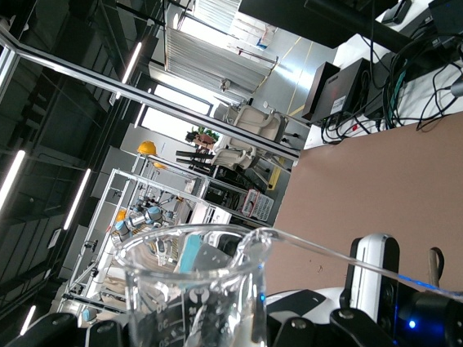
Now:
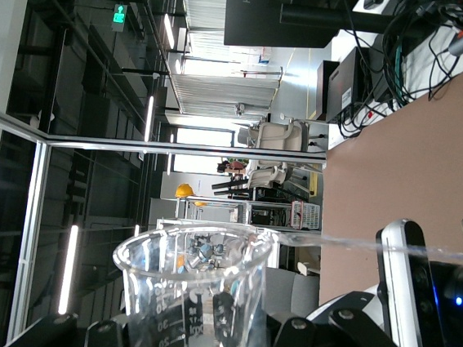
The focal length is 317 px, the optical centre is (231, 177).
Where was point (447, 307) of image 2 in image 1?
[402, 324]
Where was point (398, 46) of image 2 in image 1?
[404, 70]
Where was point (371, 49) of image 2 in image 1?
[377, 64]
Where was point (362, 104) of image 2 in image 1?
[351, 115]
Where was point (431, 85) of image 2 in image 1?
[422, 116]
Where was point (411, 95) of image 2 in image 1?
[400, 121]
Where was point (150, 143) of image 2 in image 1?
[127, 86]
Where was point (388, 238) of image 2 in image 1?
[365, 248]
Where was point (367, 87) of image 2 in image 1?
[360, 101]
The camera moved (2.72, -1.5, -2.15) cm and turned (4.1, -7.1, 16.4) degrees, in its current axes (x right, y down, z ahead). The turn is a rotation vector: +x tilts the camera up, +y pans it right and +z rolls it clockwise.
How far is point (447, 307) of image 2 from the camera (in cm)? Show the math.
Same point in image 1: (402, 324)
Lens distortion: small
Without the rotation = (402, 324) rotated by (-4.1, 7.1, -16.4) degrees = (507, 299)
Parallax in x = 507 - 447 = 60 px
Pixels from centre = 507 - 231 = 276 px
Depth = (focal length * move right - pixels from centre * move ahead) / parallax = (317 * 2.72 - 276 * (-2.15)) / 60 = (862.24 - (-593.4)) / 60 = 1455.64 / 60 = 24.3 cm
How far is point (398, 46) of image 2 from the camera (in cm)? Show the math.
Same point in image 1: (404, 70)
Lens distortion: small
Without the rotation = (404, 70) rotated by (-4.1, 7.1, -16.4) degrees = (415, 36)
Parallax in x = 415 - 398 = 17 px
Pixels from centre = 415 - 231 = 184 px
Depth = (focal length * move right - pixels from centre * move ahead) / parallax = (317 * 2.72 - 184 * (-2.15)) / 17 = (862.24 - (-395.6)) / 17 = 1257.84 / 17 = 74.0 cm
